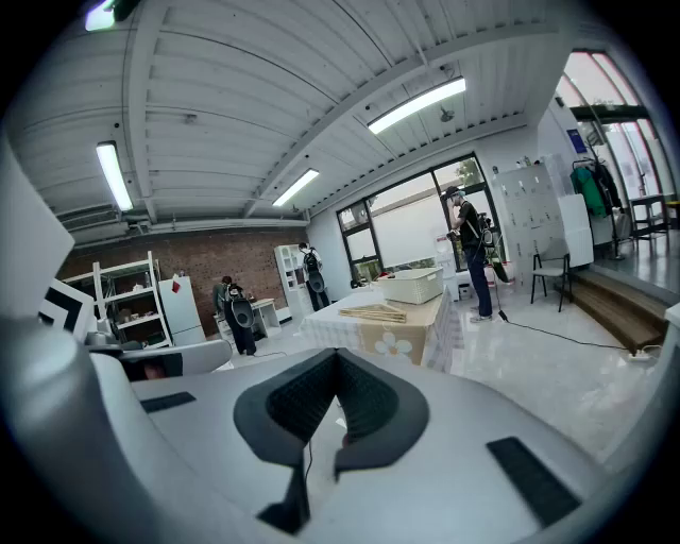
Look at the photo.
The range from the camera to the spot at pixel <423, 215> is 3.07 m.
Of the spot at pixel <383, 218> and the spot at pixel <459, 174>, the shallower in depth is the spot at pixel <459, 174>.
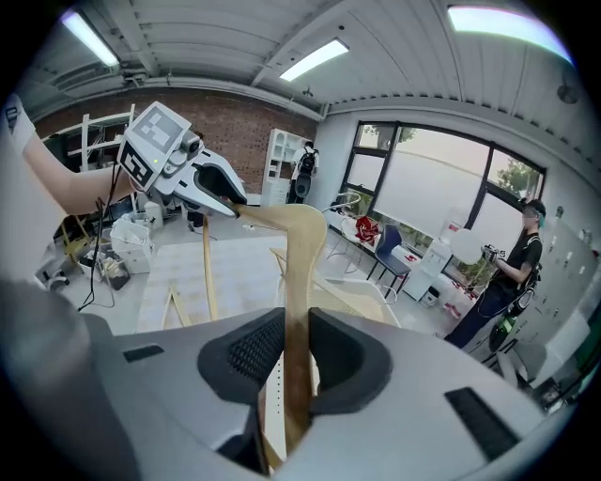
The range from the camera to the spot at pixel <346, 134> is 2.66 m.
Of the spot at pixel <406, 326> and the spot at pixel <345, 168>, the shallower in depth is the spot at pixel <406, 326>.
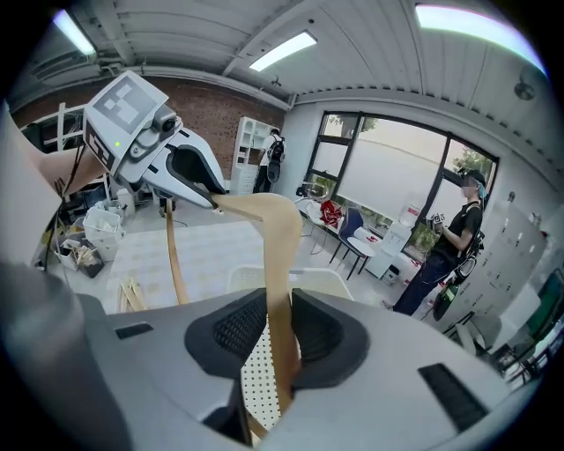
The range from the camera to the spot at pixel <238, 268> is 0.25 m.
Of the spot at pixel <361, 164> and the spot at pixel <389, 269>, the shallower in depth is the spot at pixel <389, 269>.
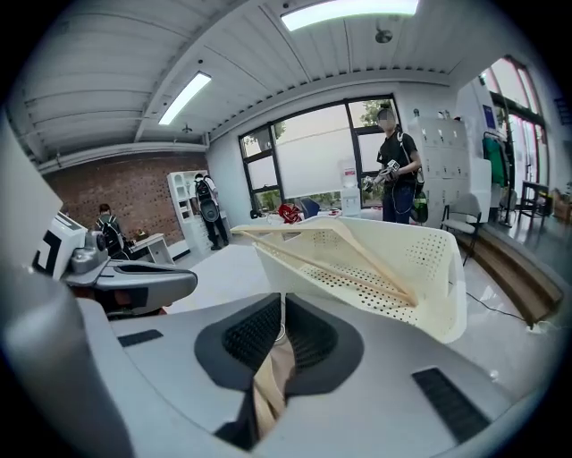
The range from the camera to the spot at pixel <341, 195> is 2.02 m.
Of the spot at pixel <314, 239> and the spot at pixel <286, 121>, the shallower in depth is the spot at pixel <314, 239>.
